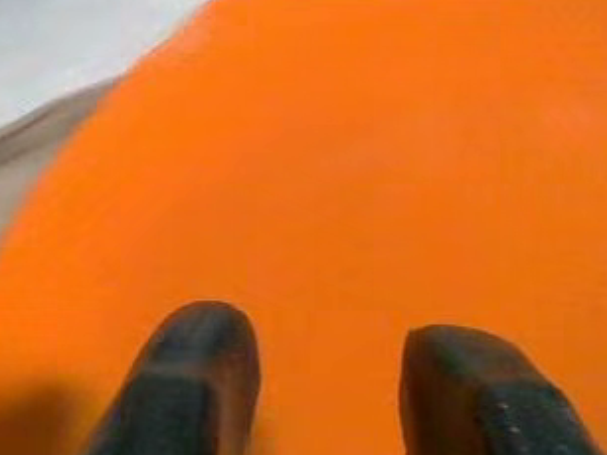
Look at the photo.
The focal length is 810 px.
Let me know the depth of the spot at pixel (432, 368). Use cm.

8.8 centimeters

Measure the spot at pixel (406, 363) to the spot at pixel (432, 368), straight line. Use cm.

1.1 centimeters

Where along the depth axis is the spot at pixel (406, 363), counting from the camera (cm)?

9.9 centimeters

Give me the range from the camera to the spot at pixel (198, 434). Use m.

0.068 meters

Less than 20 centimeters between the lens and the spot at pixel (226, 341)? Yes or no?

yes

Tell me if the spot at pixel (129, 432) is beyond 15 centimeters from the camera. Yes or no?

no

